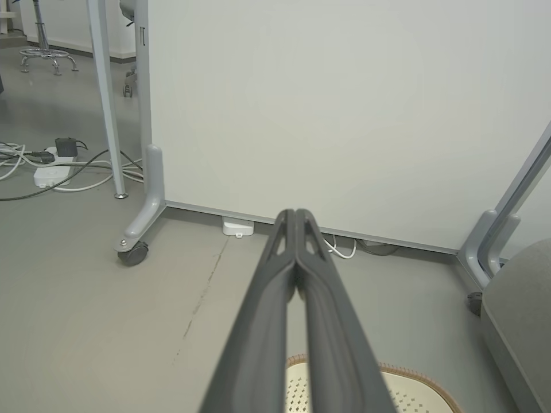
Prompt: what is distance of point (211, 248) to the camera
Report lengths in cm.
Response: 81.5

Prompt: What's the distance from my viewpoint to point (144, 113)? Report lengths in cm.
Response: 71.1

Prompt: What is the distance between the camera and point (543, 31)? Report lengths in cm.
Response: 50.7

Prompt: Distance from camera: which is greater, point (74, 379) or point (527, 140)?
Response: point (527, 140)

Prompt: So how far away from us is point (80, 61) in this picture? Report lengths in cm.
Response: 255.9

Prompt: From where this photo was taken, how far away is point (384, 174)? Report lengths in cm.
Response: 72.6

